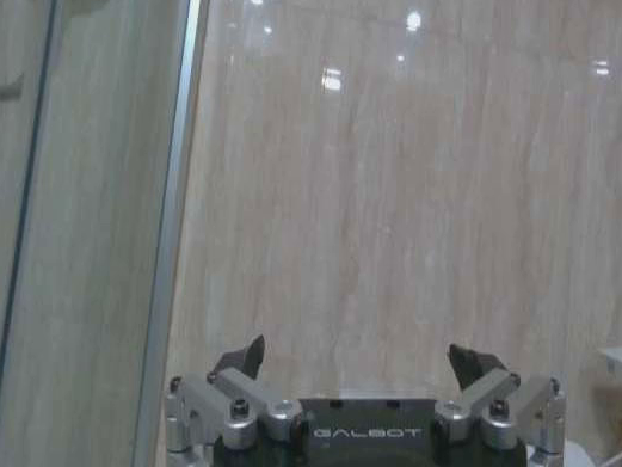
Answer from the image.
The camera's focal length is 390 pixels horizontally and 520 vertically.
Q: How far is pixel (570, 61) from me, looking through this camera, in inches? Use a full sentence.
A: Along the camera's viewing axis, pixel (570, 61) is 34 inches out.
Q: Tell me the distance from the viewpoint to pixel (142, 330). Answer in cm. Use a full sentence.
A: The z-distance from the camera to pixel (142, 330) is 75 centimetres.
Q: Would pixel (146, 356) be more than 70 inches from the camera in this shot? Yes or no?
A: No.
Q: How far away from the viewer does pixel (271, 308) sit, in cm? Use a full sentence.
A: Pixel (271, 308) sits 82 centimetres from the camera.
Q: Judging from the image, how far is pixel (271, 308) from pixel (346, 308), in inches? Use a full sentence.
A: The distance separating pixel (271, 308) and pixel (346, 308) is roughly 6 inches.
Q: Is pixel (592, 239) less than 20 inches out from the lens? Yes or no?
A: No.
